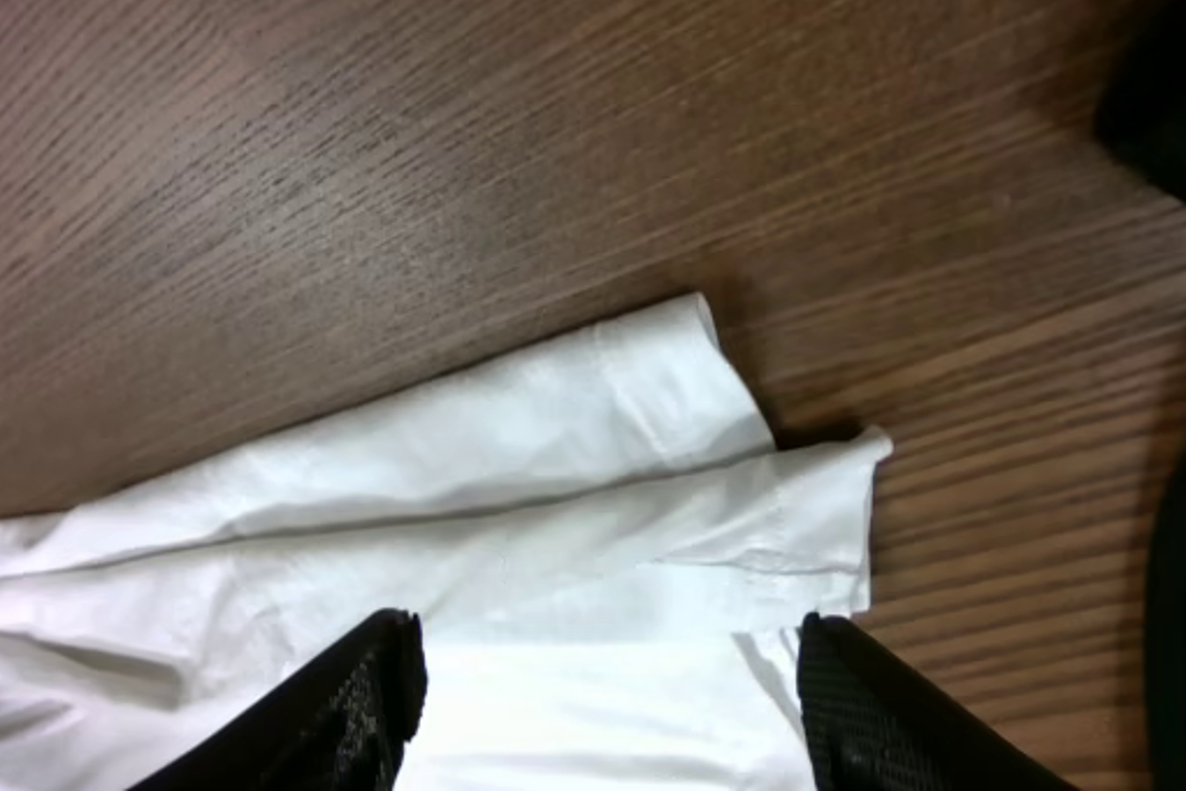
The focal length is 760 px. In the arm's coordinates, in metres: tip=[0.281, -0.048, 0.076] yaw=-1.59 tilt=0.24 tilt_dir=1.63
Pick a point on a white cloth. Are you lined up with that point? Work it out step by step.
White cloth: at (558, 502)
Spot straight below the gripper: (701, 368)
Offset right in the picture ≈ -0.036 m
Offset up in the picture ≈ -0.046 m
Picture right, in the arm's axes = (cos(yaw), sin(yaw)) = (cos(-1.59), sin(-1.59)) = (-0.019, -1.000)
Picture up, in the arm's axes = (-sin(yaw), cos(yaw)) = (1.000, -0.019)
Move = offset right × picture right + offset up × picture up = -0.036 × (-0.019, -1.000) + (-0.046) × (1.000, -0.019) = (-0.045, 0.037) m
New position = tip + move = (0.281, -0.048) + (-0.045, 0.037) = (0.236, -0.011) m
Length of the move = √((-0.045)² + 0.037²) = 0.058 m
Lined up (within 0.02 m)? 0.058 ≥ 0.02, so no
